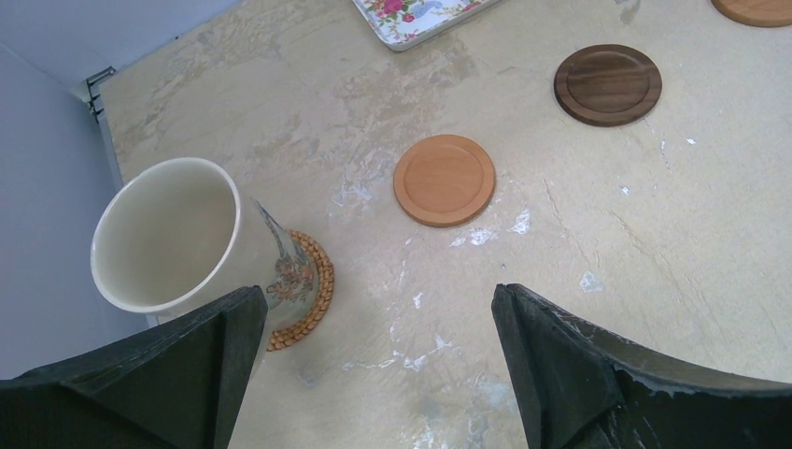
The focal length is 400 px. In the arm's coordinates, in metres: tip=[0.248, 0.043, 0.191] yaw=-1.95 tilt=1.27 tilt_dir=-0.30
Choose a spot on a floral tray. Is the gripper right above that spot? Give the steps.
Floral tray: at (405, 21)
Spot straight below the gripper: (443, 357)
Offset right in the image: about -0.026 m
Offset up in the image: about 0.354 m
Image right, in the arm's axes = (cos(yaw), sin(yaw)) = (cos(-1.95), sin(-1.95)) = (-0.370, -0.929)
Image up, in the arm's axes = (-sin(yaw), cos(yaw)) = (0.929, -0.370)
Move = offset right * image right + offset up * image up = -0.026 * (-0.370, -0.929) + 0.354 * (0.929, -0.370) = (0.338, -0.107) m
New position = tip + move = (0.248, 0.043) + (0.338, -0.107) = (0.586, -0.064) m
Length of the move = sqrt(0.338^2 + (-0.107)^2) = 0.355 m
Lined up (within 0.02 m)? 0.355 >= 0.02, so no
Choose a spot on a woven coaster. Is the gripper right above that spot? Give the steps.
Woven coaster: at (284, 337)
Spot straight below the gripper: (443, 357)
Offset right in the image: about -0.131 m
Offset up in the image: about 0.017 m
Image right, in the arm's axes = (cos(yaw), sin(yaw)) = (cos(-1.95), sin(-1.95)) = (-0.370, -0.929)
Image up, in the arm's axes = (-sin(yaw), cos(yaw)) = (0.929, -0.370)
Move = offset right * image right + offset up * image up = -0.131 * (-0.370, -0.929) + 0.017 * (0.929, -0.370) = (0.064, 0.115) m
New position = tip + move = (0.248, 0.043) + (0.064, 0.115) = (0.312, 0.158) m
Length of the move = sqrt(0.064^2 + 0.115^2) = 0.132 m
Lined up (within 0.02 m)? 0.132 >= 0.02, so no
